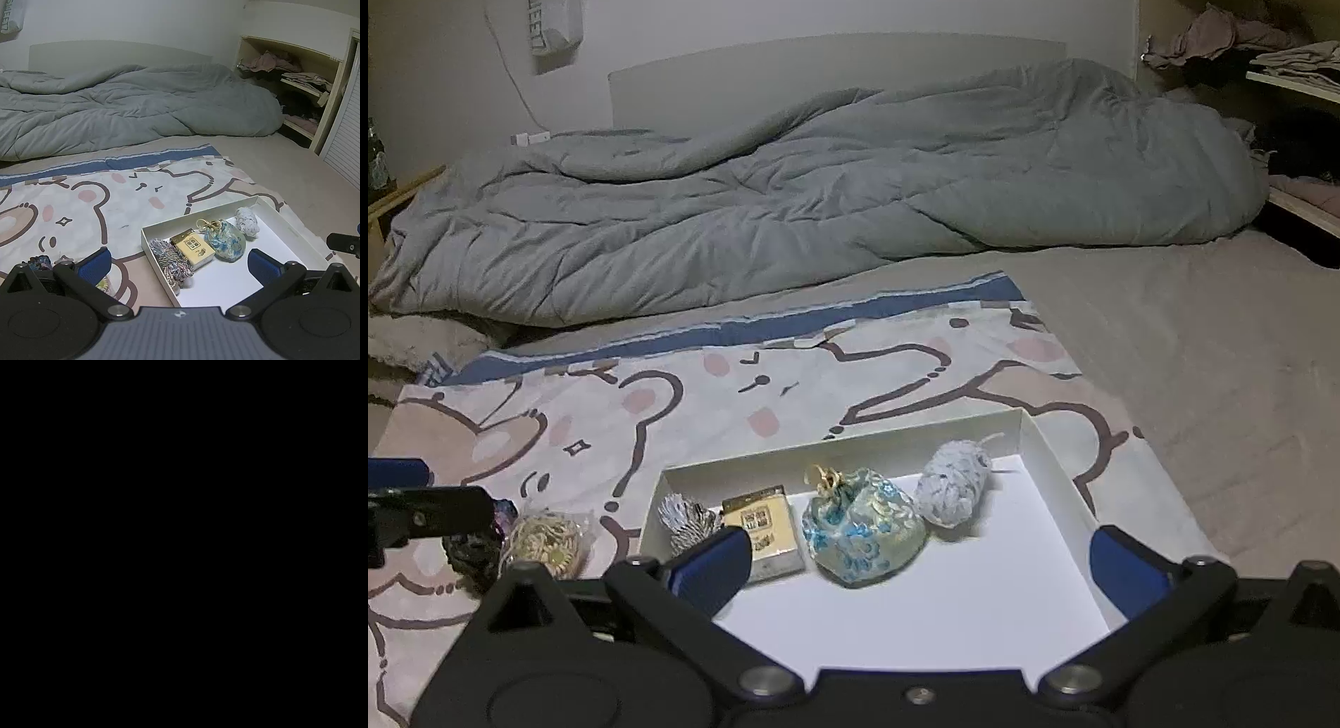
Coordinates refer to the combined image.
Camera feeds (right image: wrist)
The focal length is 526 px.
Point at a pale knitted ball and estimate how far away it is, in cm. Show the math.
Location: (957, 482)
Edge pixels: (922, 472), (983, 494)
Size in the image = √((983 - 922)² + (494 - 472)²) = 65 px
True size ≈ 4.9 cm
Distance = focal length · true size / size in the image = 526 · 4.9 / 65 = 39.7 cm
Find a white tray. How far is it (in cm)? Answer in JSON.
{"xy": [1052, 458], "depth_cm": 39.7}
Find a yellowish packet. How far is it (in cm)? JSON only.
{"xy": [544, 542], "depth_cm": 34.0}
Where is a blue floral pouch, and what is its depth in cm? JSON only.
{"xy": [861, 535], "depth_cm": 35.8}
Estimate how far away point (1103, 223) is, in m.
0.856
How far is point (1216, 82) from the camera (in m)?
0.926
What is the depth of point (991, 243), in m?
0.854
